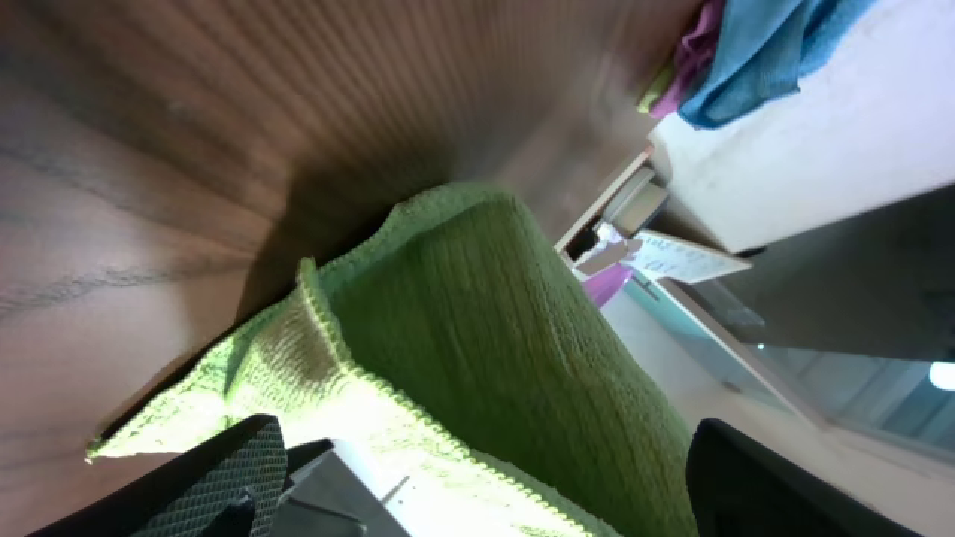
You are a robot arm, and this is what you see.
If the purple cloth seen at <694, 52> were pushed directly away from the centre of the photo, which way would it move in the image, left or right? right
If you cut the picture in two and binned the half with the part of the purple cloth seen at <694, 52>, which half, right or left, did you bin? right
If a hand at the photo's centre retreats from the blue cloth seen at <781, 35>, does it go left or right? left
